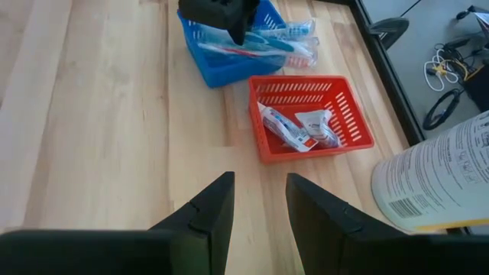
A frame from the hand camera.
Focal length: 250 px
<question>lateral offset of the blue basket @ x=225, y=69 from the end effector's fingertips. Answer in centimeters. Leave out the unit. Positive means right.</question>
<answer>-3.4</answer>
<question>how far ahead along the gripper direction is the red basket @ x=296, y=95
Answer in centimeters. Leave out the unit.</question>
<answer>26.9</answer>
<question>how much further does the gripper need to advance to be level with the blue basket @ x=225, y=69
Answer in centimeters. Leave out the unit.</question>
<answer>24.2</answer>
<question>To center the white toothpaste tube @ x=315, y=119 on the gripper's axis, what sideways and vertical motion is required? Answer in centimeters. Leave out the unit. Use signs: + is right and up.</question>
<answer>(7.8, -3.0)</answer>
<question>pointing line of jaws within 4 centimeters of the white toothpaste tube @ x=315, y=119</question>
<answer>no</answer>
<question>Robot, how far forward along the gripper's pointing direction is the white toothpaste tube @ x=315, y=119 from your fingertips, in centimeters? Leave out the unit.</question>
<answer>20.0</answer>
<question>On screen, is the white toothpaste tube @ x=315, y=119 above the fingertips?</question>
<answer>yes</answer>
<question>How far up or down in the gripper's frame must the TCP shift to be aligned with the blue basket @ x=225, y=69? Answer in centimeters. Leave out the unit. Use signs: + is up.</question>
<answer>2.6</answer>
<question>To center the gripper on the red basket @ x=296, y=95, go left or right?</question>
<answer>right</answer>
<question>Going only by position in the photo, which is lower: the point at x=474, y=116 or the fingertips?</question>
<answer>the fingertips</answer>
